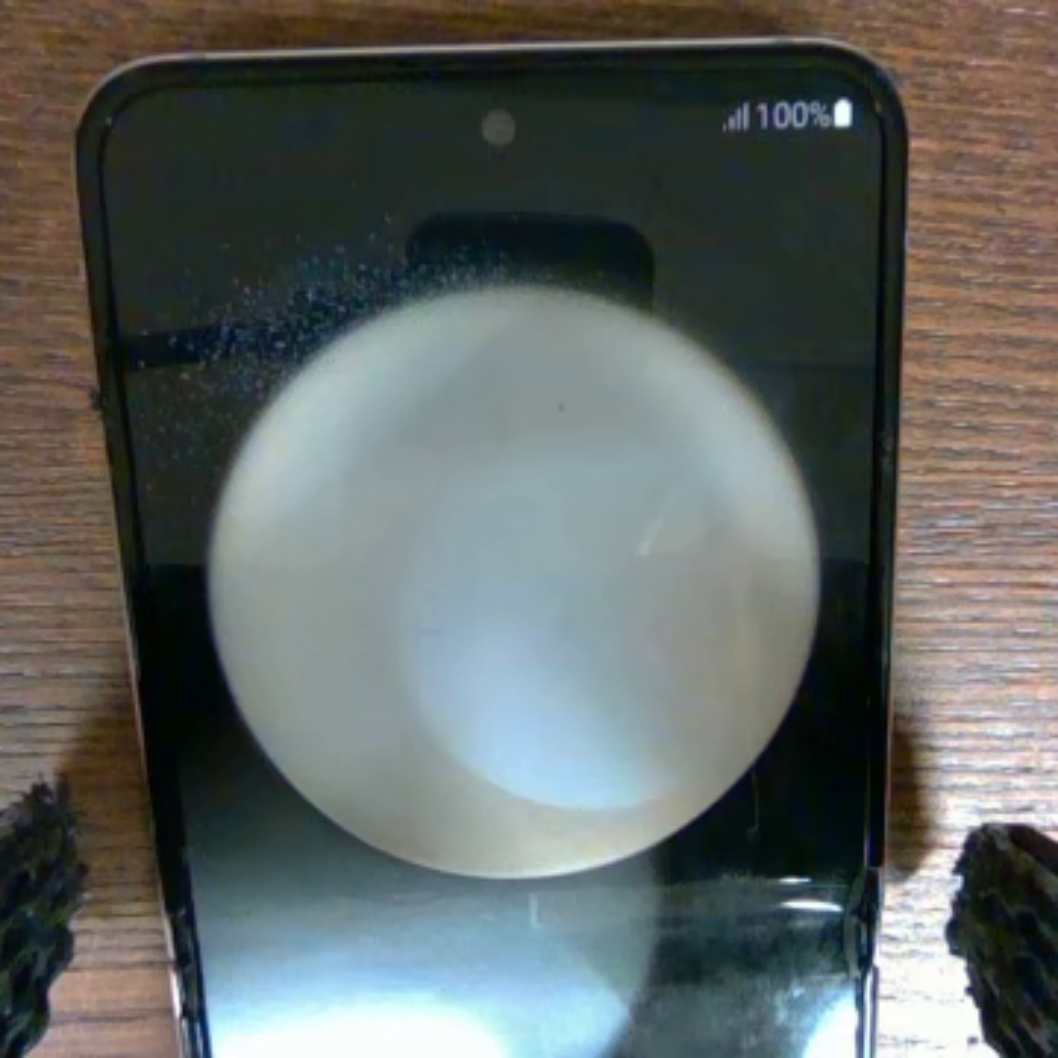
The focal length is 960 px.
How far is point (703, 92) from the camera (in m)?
0.081
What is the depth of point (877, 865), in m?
0.096
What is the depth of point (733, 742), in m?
0.093
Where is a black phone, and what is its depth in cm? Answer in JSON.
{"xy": [321, 189], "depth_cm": 8.1}
